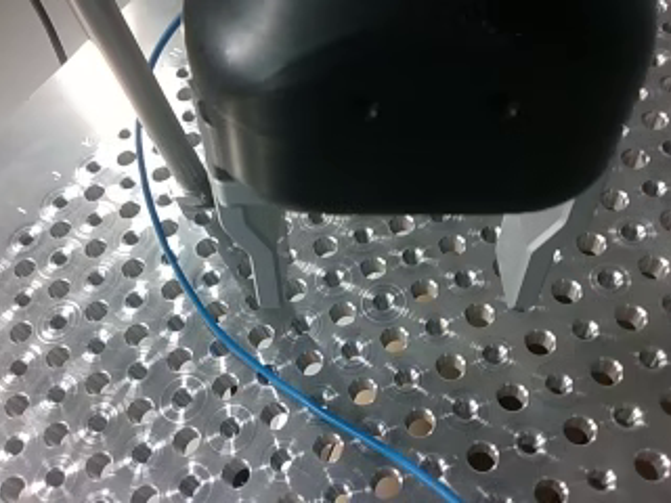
Tell me the depth offset from the slim post at pixel (141, 99) to the spot at (38, 235). Report lengths in mm.
Answer: approx. 49 millimeters
Does the spot at (634, 334) sit beyond the 300 millimeters mark from the camera? (Y/N)
Answer: N
How much extra distance from the camera does the spot at (300, 327) have compared with the spot at (581, 426), in mm?
Answer: approx. 30 millimeters
Tell me the distance from the viewpoint to the spot at (542, 304). Report lengths in mm.
Answer: approx. 200 millimeters
Checking: how far is the spot at (542, 304) from the slim post at pixel (141, 99), in mm?
Answer: approx. 143 millimeters
How much distance separates the camera from the spot at (663, 212), in mm?
Answer: approx. 210 millimeters
Let me know the depth of the spot at (305, 376). Report lengths in mm.
Answer: approx. 202 millimeters
